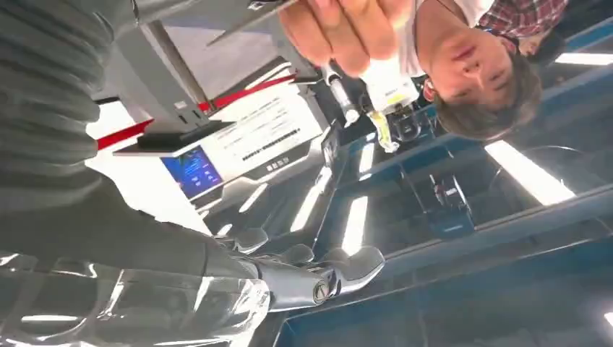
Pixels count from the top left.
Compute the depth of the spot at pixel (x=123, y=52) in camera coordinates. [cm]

123.3

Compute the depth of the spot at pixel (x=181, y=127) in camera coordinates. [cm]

139.7

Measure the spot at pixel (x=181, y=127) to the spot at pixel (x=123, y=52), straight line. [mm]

362

